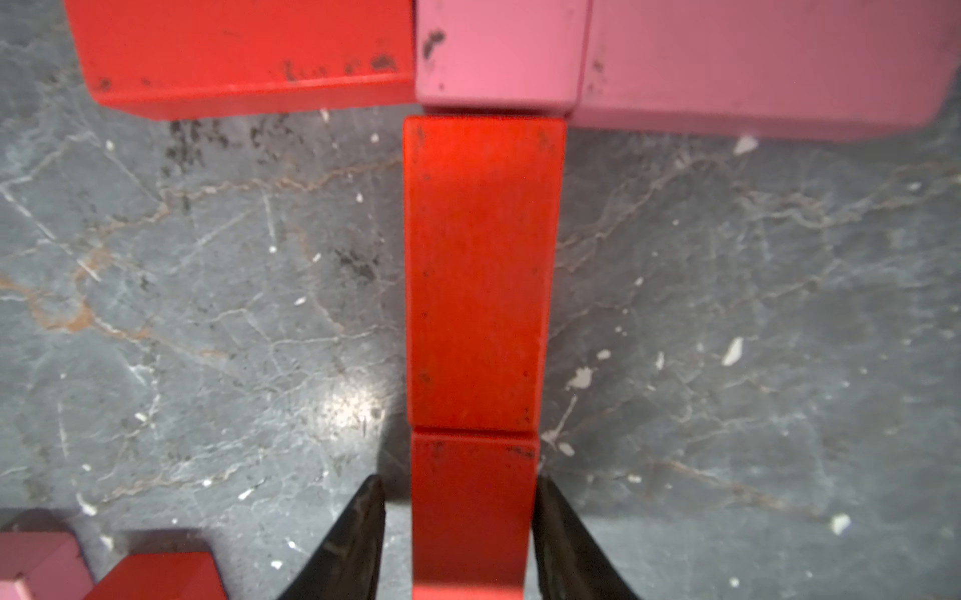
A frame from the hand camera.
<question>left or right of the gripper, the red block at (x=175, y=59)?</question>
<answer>The lateral correction needed for the red block at (x=175, y=59) is to the left.</answer>
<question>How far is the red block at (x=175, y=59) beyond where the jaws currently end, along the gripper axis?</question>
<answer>To be level with the red block at (x=175, y=59), the gripper must still advance 0.9 centimeters.</answer>
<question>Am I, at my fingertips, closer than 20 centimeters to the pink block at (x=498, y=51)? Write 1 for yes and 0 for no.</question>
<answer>1</answer>
